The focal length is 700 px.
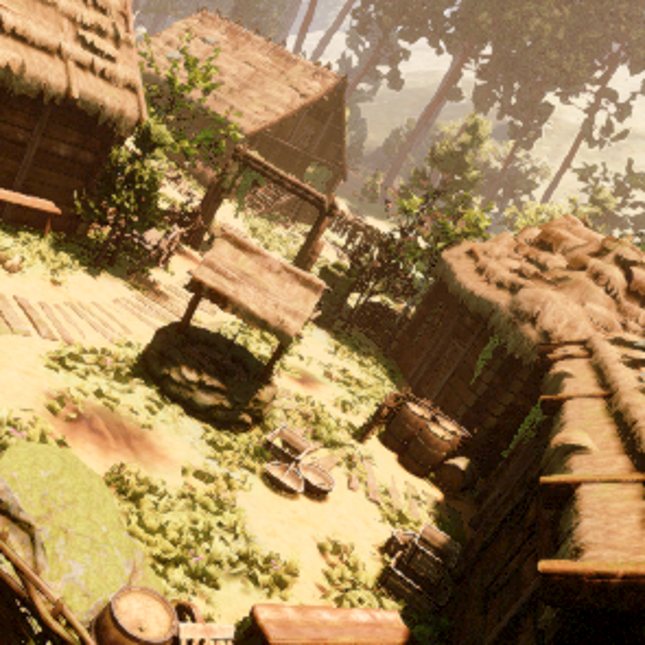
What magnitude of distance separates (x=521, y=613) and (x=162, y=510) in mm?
4584

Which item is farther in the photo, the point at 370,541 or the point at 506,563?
the point at 370,541

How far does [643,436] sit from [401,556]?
4385 mm

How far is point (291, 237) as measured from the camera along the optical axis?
33.5 metres

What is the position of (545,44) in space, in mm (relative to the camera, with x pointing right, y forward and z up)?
(16791, 57456, 21238)

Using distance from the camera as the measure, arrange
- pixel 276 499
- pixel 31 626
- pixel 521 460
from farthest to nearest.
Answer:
pixel 521 460 → pixel 276 499 → pixel 31 626

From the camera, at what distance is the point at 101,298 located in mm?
14980

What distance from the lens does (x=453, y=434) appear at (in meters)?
15.6

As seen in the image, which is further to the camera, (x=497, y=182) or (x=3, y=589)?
(x=497, y=182)

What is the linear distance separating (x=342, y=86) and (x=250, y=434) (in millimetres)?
28260

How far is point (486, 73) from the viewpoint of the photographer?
60.3m

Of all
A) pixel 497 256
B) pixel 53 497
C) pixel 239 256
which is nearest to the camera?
pixel 53 497

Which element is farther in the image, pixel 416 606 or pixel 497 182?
pixel 497 182

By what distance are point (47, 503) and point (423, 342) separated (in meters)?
16.6

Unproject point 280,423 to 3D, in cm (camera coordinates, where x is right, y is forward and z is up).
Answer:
(-86, 1336, -196)

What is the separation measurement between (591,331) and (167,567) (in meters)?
12.5

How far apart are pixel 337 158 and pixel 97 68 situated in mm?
26308

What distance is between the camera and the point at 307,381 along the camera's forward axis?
55.6 ft

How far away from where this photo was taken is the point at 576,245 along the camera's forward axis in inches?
772

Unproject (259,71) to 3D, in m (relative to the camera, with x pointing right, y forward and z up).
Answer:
(-3.60, 38.06, 13.37)

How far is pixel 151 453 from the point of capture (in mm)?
10353

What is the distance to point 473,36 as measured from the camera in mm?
62190

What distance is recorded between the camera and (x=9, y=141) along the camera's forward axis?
1514 centimetres
